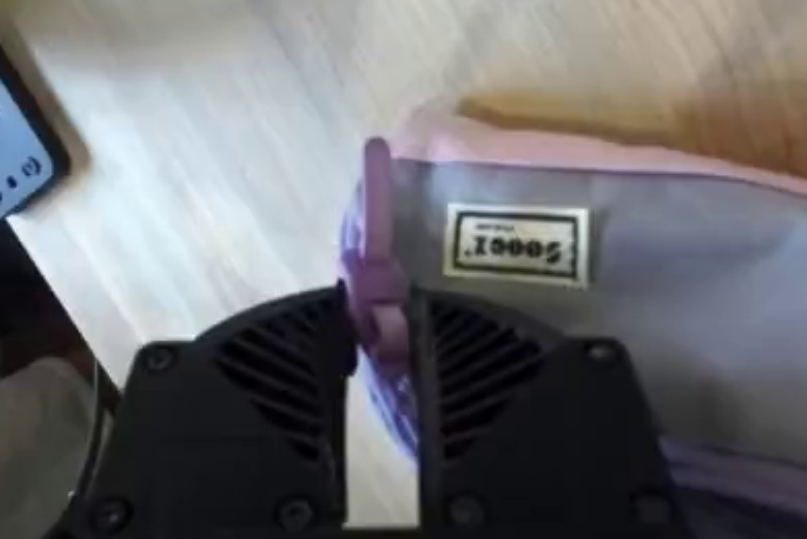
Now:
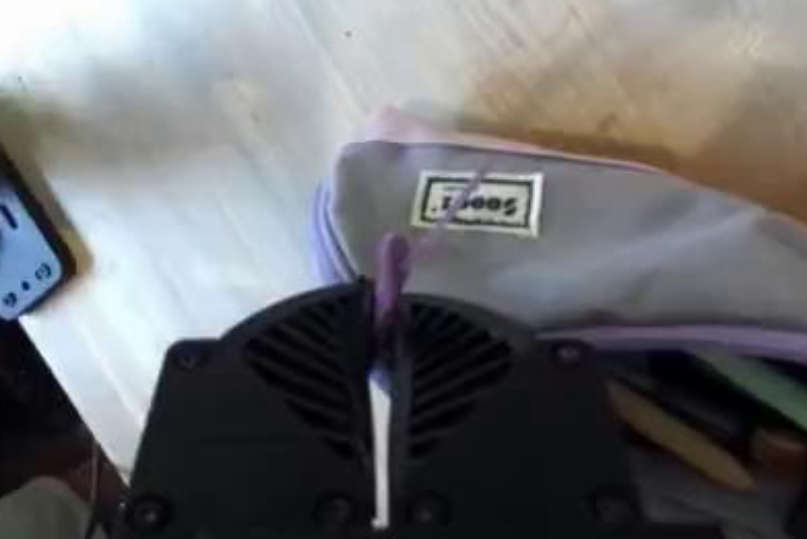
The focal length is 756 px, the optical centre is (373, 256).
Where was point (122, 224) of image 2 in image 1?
[125, 118]
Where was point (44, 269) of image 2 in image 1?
[32, 164]
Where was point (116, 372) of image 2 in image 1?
[118, 290]
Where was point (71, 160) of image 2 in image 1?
[61, 32]
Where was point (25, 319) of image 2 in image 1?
[14, 219]
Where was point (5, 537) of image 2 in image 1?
[10, 418]
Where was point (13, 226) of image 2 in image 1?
out of view
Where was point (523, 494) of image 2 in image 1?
on the gripper
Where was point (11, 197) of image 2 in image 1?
out of view
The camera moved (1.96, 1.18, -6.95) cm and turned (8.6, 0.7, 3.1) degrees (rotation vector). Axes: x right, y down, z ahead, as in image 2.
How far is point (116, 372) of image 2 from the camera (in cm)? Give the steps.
Same point in image 1: (118, 290)
Lens distortion: small
Without the rotation = (118, 290) rotated by (-8.6, -0.7, -3.1) degrees = (108, 420)
Disparity in y = 420 - 372 = 48 px
Pixels from centre = 420 - 256 = 164 px
Depth = (focal length * move down - pixels from centre * move ahead) / disparity = (756 * 1.18 - 164 * (-6.95)) / 48 = (892.08 - (-1139.8)) / 48 = 2031.88 / 48 = 42.3 cm
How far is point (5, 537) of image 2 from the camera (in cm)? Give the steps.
Same point in image 1: (10, 418)
Lens distortion: small
Without the rotation = (10, 418) rotated by (-8.6, -0.7, -3.1) degrees = (-6, 564)
Disparity in y = 564 - 537 = 27 px
Pixels from centre = 564 - 256 = 308 px
Depth = (focal length * move down - pixels from centre * move ahead) / disparity = (756 * 1.18 - 308 * (-6.95)) / 27 = (892.08 - (-2140.6)) / 27 = 3032.68 / 27 = 112.3 cm
